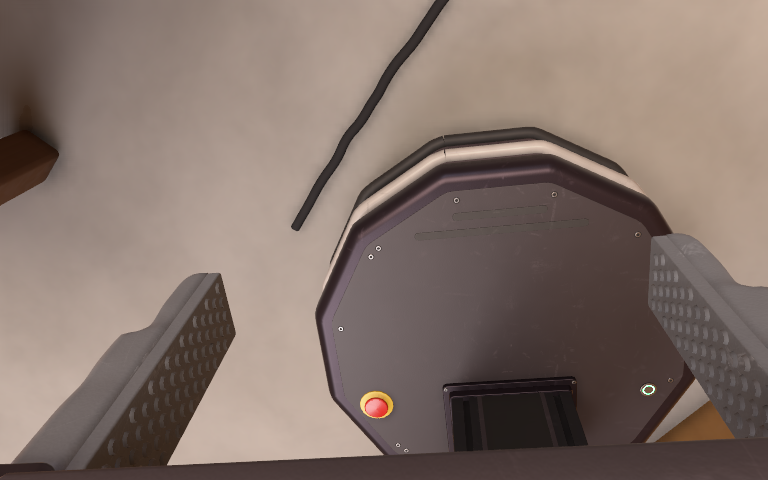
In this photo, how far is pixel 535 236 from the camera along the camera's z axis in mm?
757

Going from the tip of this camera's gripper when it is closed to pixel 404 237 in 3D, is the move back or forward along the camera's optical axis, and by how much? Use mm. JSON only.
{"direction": "forward", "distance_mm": 606}

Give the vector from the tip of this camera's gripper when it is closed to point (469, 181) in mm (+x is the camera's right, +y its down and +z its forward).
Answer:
(90, -83, 572)

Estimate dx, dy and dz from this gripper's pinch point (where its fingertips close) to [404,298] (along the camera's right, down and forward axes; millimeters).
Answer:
(14, 64, 641)

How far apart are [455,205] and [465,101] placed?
0.890 ft

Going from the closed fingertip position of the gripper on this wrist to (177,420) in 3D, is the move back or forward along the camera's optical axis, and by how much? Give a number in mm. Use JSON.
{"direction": "back", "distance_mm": 30}

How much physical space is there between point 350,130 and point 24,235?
62.8cm

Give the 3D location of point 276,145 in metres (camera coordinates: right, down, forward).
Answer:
(-0.175, -0.154, 1.001)

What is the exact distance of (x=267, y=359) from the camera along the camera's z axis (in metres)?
1.174

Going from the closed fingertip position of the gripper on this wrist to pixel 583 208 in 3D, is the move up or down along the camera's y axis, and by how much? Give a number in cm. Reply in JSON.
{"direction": "up", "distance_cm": 5.1}

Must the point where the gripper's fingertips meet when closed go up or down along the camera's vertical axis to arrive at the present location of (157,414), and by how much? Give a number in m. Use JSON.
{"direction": "down", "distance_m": 0.023}

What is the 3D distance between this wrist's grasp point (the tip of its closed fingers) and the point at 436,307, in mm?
650

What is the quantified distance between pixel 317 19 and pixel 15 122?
1.759 feet

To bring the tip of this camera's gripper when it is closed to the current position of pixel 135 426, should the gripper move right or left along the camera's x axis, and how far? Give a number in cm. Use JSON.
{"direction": "left", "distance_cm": 6.0}

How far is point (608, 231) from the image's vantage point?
29.43 inches

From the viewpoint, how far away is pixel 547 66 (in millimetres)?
924

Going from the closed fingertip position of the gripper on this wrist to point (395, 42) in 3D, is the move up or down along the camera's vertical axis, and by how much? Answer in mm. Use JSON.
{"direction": "up", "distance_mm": 310}

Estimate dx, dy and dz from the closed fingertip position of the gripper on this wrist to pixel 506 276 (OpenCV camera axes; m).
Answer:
(0.143, 0.034, 0.618)

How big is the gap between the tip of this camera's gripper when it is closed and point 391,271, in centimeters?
62.7

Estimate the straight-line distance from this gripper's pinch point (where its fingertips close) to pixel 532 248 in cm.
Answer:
62.4
